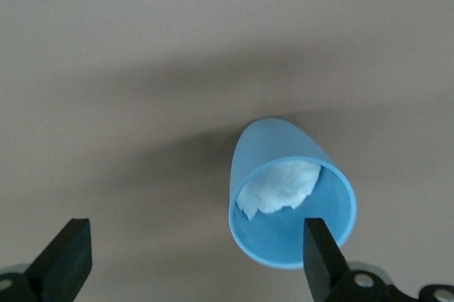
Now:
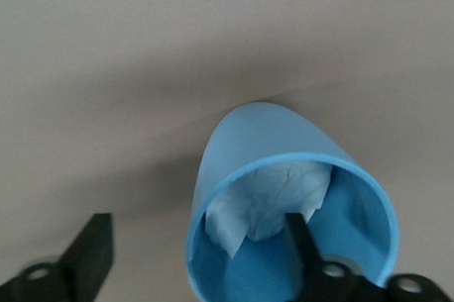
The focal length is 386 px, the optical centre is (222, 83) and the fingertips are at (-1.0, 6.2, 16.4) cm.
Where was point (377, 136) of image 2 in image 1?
[355, 149]
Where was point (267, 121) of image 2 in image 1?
[279, 132]
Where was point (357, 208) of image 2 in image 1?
[333, 196]
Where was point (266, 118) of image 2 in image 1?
[278, 130]
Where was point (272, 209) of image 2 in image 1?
[277, 192]
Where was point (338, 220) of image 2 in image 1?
[321, 204]
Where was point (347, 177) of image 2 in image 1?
[330, 175]
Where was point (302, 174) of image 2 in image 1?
[301, 171]
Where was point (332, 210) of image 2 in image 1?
[318, 197]
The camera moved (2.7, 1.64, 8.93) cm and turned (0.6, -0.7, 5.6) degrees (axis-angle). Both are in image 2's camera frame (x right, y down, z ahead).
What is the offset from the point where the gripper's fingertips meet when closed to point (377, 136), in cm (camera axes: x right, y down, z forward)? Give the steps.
In image 1: (355, 149)
Lens distortion: small
Corrected for the turn = (355, 149) rotated by (-0.6, 0.7, -5.6) degrees = (367, 140)
Shift in x = 367 - 377 = -10 px
Pixels from centre = 367 - 222 = 145 px
Depth = (focal length * move right - pixels from centre * move ahead) / shift = (386 * 2.7 - 145 * 8.93) / (-10) = (1042.2 - 1294.85) / (-10) = -252.65 / (-10) = 25.3 cm
Right of the camera = (x - centre x) * depth / focal length = (377 - 222) * 25.3 / 386 = 10.2 cm
Down from the camera = (y - centre y) * depth / focal length = (136 - 83) * 25.3 / 386 = 3.5 cm
Offset = (right, down, depth) - fingertips = (10.2, 3.5, 25.3) - (-1.0, 6.2, 16.4) = (11.2, -2.7, 8.9) cm
Between the fingers? no
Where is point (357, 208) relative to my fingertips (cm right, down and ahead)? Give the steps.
In image 1: (333, 196)
Lens distortion: small
Corrected for the turn = (333, 196) rotated by (-0.6, 0.7, -5.6) degrees = (349, 189)
Shift in y = 189 - 208 = -19 px
Pixels from centre = 189 - 83 = 106 px
Depth = (focal length * move down - pixels from centre * move ahead) / shift = (386 * 1.64 - 106 * 8.93) / (-19) = (633.04 - 946.58) / (-19) = -313.54 / (-19) = 16.5 cm
Right of the camera = (x - centre x) * depth / focal length = (357 - 222) * 16.5 / 386 = 5.8 cm
Down from the camera = (y - centre y) * depth / focal length = (208 - 83) * 16.5 / 386 = 5.3 cm
Offset = (right, down, depth) - fingertips = (5.8, 5.3, 16.5) - (-1.0, 6.2, 16.4) = (6.8, -0.9, 0.1) cm
Between the fingers? no
